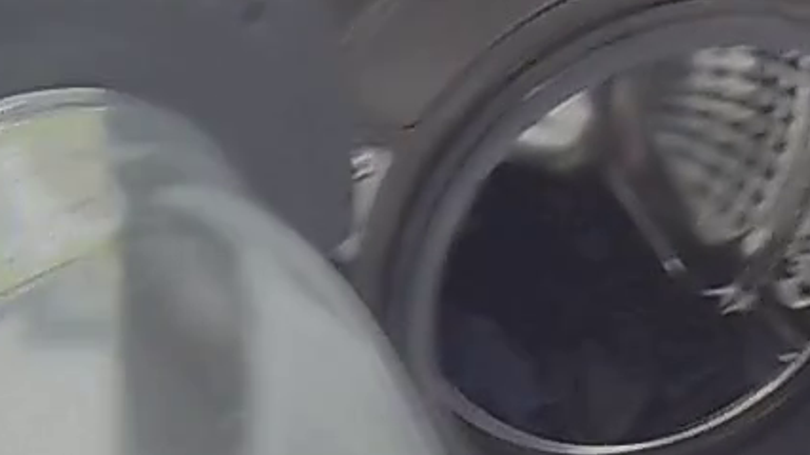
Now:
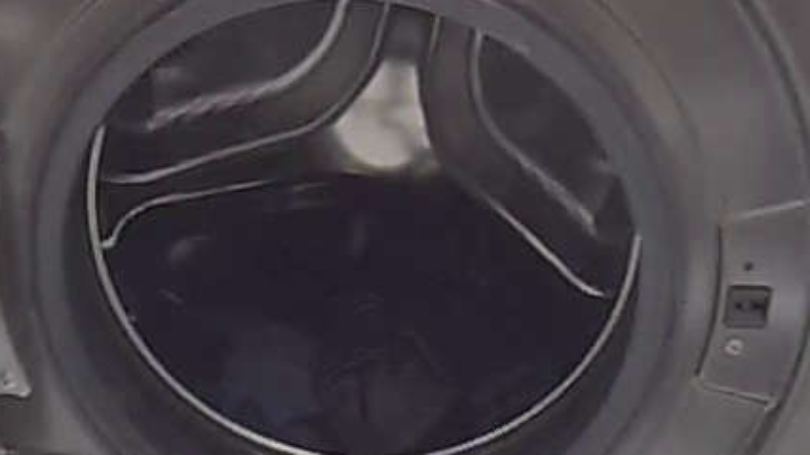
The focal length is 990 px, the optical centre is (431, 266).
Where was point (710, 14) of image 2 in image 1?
out of view
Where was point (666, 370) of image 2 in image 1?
out of view
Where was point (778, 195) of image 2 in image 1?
out of view
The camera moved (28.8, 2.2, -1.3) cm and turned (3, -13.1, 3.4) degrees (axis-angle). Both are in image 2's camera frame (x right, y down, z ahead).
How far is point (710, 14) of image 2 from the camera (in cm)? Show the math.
Same point in image 1: out of view, so can't triangulate
Estimated depth ≈ 41.0 cm
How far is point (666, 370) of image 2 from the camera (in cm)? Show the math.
Same point in image 1: out of view, so can't triangulate
Estimated depth ≈ 48.1 cm
